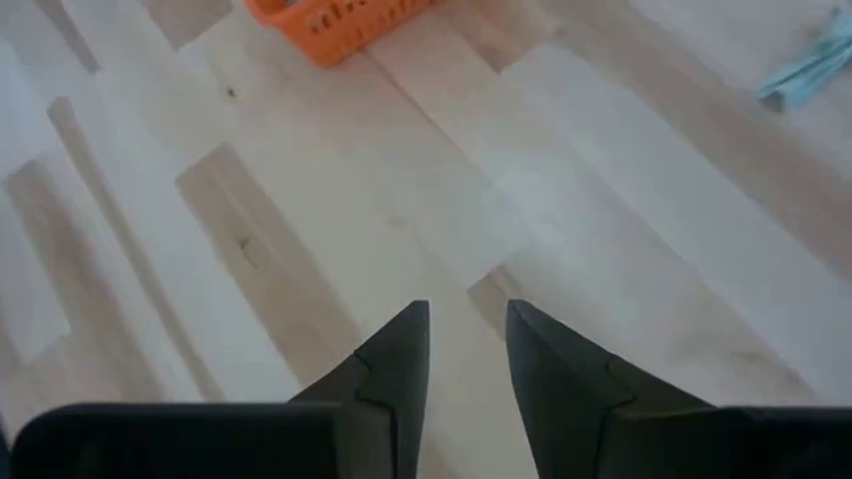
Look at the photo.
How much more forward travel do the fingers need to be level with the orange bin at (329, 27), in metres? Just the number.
0.140

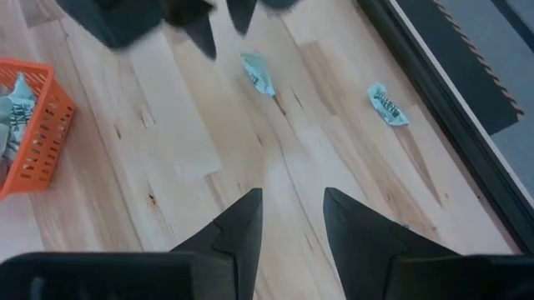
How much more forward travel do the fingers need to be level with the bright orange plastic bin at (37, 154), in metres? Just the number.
0.115

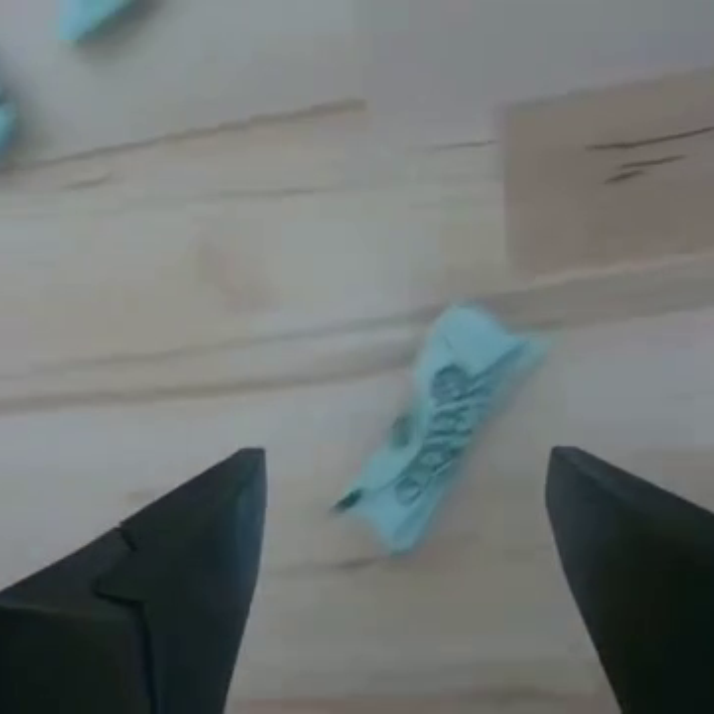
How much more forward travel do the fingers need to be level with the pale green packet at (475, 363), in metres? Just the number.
0.040

